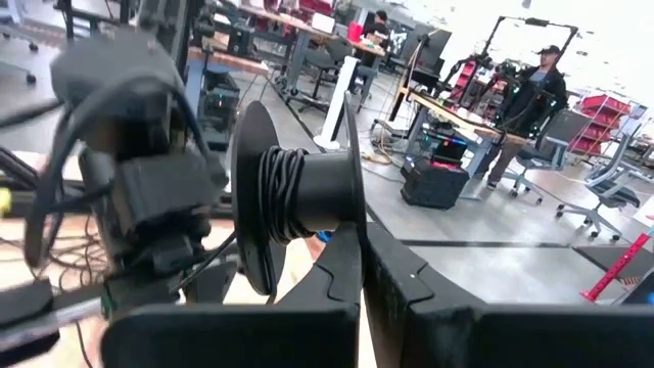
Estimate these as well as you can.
[request] Distance of the black spool at (291, 204) from the lens? Roughly is fine. Reply in plain English.
[reply] Approximately 12 cm.
[request] What is the distance between pixel (612, 81) and pixel (242, 31), measured point to point? Roughly is fine. Reply in plain English.
[reply] Best guess: 508 cm.
[request] Distance of pixel (628, 60) from the lens? Roughly is fine. Reply in plain English.
[reply] It's roughly 429 cm from the lens.
[request] With pixel (420, 59) as zero, what's the depth of pixel (372, 95)? Roughly is fine. Reply in plain English.
[reply] Just about 161 cm.
[request] From where this photo was taken, how far away is pixel (601, 70)? Roughly is fine. Reply in plain English.
[reply] Roughly 446 cm from the viewpoint.
[request] From where the camera sits, does pixel (612, 81) lie nearer than pixel (242, 31)?
[reply] nope
